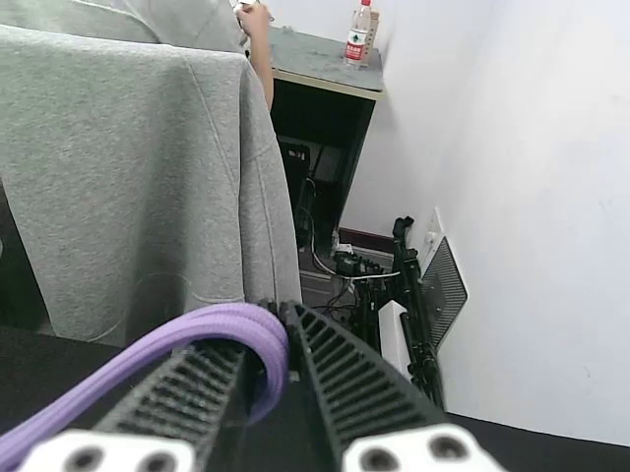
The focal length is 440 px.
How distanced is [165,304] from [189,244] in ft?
0.36

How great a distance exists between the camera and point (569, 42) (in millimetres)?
853

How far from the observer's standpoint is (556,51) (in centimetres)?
89.5

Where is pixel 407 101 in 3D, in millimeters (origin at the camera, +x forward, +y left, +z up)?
(1526, -290, 463)

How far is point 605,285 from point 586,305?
4.8 cm

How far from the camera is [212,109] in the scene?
0.54m

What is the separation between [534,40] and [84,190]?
0.96m

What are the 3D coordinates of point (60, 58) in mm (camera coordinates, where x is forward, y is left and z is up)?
(448, 264, 180)

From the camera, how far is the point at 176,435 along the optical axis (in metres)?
0.08

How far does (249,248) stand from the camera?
0.63 m

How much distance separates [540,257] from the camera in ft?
2.71

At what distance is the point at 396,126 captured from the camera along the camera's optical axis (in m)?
1.57

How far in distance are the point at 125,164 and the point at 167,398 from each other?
19.46 inches

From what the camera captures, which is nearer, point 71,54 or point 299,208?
point 71,54

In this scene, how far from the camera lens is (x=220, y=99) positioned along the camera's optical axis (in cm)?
54.0

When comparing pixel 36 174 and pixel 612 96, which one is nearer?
pixel 36 174

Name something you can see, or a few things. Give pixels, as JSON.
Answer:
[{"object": "cord", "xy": [197, 328]}]

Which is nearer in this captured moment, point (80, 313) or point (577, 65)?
point (80, 313)
